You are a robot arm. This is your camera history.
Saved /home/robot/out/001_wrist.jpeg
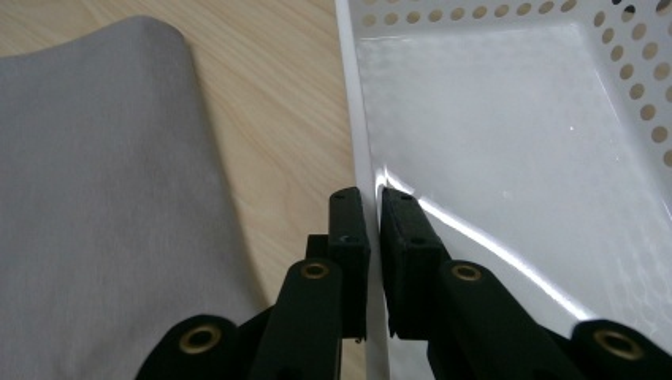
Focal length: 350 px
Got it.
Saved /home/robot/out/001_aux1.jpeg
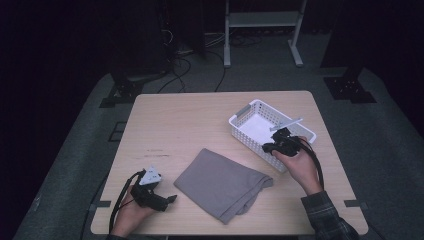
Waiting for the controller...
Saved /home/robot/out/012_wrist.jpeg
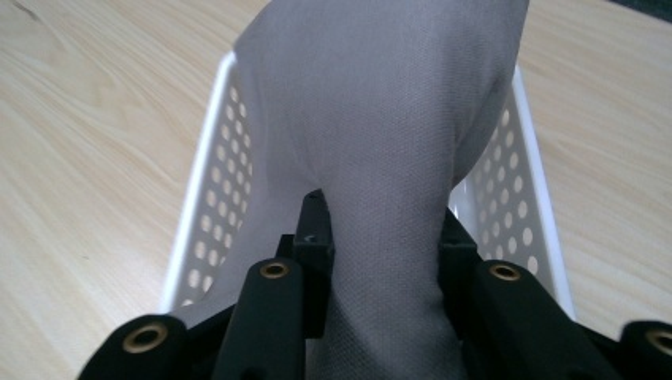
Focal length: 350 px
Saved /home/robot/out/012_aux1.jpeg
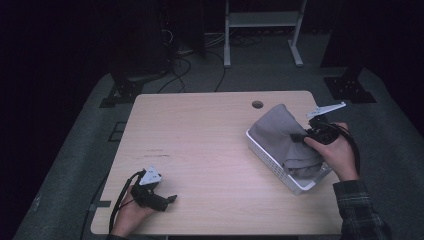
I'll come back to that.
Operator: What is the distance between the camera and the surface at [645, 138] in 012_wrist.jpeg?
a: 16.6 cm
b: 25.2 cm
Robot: b: 25.2 cm
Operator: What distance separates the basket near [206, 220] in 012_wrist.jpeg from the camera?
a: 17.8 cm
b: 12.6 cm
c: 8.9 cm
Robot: a: 17.8 cm
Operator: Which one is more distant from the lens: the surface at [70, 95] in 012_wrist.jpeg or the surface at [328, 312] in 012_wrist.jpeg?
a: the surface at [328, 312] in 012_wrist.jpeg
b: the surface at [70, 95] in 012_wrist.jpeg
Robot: b: the surface at [70, 95] in 012_wrist.jpeg
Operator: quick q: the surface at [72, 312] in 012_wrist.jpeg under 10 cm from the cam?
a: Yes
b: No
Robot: b: No
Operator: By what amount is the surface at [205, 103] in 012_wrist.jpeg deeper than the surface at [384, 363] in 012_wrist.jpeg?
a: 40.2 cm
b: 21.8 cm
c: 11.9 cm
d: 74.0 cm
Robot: b: 21.8 cm
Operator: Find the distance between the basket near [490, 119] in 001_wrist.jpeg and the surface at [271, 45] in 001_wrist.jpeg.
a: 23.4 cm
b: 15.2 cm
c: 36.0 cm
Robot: b: 15.2 cm
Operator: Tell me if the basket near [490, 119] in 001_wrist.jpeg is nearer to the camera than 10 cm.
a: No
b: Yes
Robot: a: No
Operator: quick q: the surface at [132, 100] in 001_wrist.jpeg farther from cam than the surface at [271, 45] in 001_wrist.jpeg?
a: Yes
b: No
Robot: b: No
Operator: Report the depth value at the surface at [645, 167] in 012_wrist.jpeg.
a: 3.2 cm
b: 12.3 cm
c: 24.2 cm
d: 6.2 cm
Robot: c: 24.2 cm
